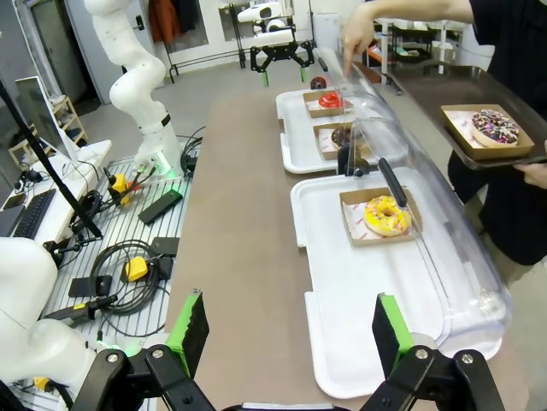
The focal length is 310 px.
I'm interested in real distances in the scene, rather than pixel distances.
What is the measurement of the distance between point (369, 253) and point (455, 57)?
335.9cm

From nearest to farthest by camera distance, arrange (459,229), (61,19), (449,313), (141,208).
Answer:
(449,313) → (459,229) → (141,208) → (61,19)

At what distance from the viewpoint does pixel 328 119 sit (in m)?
0.90

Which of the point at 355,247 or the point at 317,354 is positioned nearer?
the point at 317,354

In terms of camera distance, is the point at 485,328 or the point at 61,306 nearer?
the point at 485,328

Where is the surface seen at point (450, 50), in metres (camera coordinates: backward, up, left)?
(-2.624, 1.754, -1.904)

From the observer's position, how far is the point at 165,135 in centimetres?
100.5

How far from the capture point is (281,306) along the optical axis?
511 millimetres

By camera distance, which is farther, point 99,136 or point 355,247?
point 99,136

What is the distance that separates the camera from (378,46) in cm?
300.0

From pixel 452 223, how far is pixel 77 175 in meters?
1.24

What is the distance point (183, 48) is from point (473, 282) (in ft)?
14.91

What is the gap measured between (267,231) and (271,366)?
0.912 ft

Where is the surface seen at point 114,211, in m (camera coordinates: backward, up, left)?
(-0.989, 0.005, 0.557)

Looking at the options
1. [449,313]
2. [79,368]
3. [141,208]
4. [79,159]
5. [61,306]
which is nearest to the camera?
[449,313]

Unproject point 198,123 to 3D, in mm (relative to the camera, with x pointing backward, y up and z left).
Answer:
(-2813, 852, 717)

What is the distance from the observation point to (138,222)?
929mm

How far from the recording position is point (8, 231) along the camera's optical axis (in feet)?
2.88

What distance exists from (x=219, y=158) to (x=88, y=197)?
0.56 meters

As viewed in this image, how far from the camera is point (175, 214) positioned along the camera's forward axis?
0.93 metres

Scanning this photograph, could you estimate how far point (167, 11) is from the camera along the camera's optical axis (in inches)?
128.69

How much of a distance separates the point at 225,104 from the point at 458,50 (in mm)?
2919

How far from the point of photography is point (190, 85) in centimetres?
365.4
